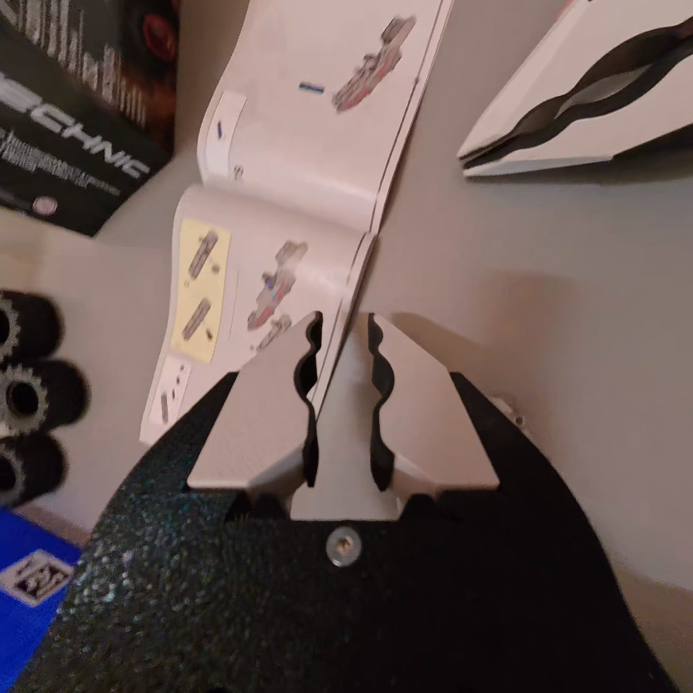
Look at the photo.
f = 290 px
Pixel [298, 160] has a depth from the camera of 7 inches.
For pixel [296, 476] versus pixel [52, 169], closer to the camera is pixel [296, 476].
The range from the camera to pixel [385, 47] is 7 inches.
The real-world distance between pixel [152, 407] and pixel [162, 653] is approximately 9 inches.
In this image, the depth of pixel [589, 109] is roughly 5 inches.
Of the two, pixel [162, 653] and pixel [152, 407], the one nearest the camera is pixel [162, 653].
